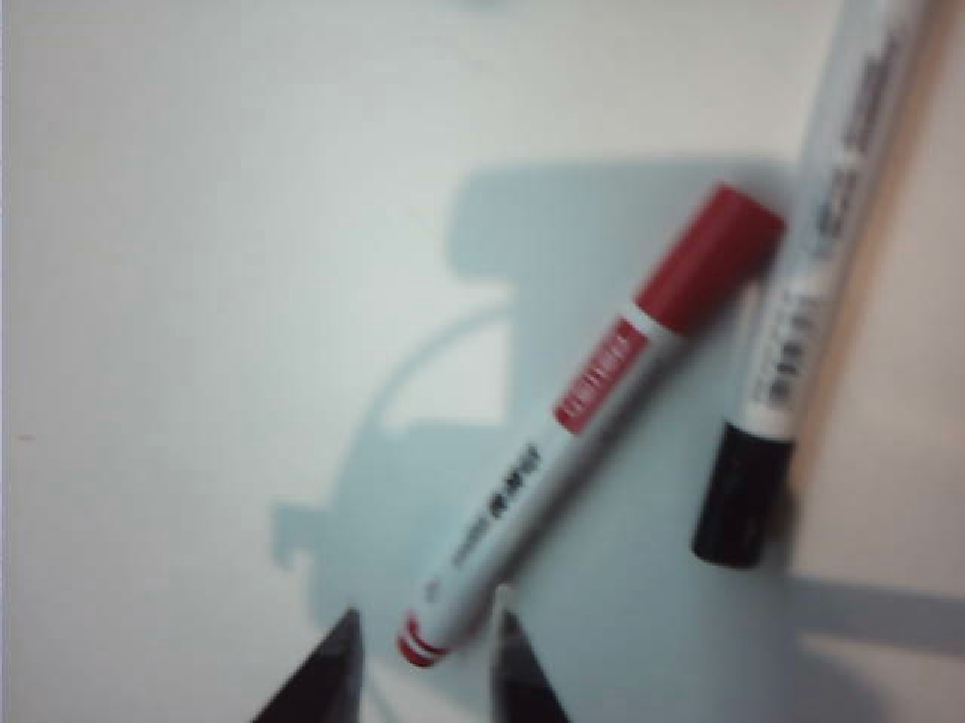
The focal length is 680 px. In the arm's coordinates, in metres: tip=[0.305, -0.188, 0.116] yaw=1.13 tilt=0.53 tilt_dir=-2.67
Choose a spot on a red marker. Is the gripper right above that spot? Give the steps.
Red marker: pixel (596, 414)
Going straight down, the gripper lands at: (589, 472)
Error right in the image ≈ 0.002 m
Error up in the image ≈ 0.015 m
Image right, in the arm's axes = (cos(yaw), sin(yaw)) = (cos(1.13), sin(1.13)) = (0.427, 0.904)
Image up, in the arm's axes = (-sin(yaw), cos(yaw)) = (-0.904, 0.427)
Move = error right · image right + error up · image up = 0.002 · (0.427, 0.904) + 0.015 · (-0.904, 0.427) = (-0.013, 0.008) m
New position = tip + move = (0.305, -0.188) + (-0.013, 0.008) = (0.292, -0.180) m
Distance to move = √((-0.013)² + 0.008²) = 0.015 m
Lined up (within 0.02 m)? 0.015 < 0.02, so yes
